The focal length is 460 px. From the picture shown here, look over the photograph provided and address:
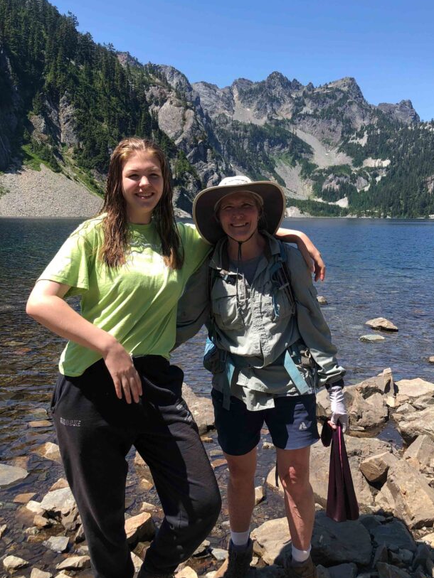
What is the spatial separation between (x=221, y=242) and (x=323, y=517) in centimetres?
329

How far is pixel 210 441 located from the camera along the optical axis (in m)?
8.27

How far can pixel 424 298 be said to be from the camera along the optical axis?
2537cm

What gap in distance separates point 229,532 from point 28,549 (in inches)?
86.8

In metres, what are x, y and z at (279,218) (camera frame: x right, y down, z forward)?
(0.56, -0.64, 4.10)

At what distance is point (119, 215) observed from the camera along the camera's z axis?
332 cm

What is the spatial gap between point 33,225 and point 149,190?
81.4 meters

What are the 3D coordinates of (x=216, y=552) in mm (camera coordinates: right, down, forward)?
(-1, 2800, 5005)

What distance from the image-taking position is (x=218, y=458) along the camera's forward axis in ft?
24.9

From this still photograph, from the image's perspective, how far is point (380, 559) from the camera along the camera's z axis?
4419 mm

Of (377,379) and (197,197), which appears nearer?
(197,197)

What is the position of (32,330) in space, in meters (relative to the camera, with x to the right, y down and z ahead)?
(-6.43, 1.44, 16.18)

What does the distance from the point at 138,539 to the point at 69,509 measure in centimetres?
104

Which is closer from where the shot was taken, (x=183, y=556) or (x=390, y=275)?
(x=183, y=556)

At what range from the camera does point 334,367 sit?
148 inches

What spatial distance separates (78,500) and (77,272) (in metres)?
1.60

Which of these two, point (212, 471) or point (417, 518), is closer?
point (212, 471)

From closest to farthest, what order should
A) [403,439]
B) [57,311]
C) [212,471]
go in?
[57,311], [212,471], [403,439]

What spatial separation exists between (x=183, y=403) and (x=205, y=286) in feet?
3.22

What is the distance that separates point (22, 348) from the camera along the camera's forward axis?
14.0 meters

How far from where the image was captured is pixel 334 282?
103ft

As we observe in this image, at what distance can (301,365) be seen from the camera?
375 cm

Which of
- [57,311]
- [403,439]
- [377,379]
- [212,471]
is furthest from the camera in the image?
[377,379]
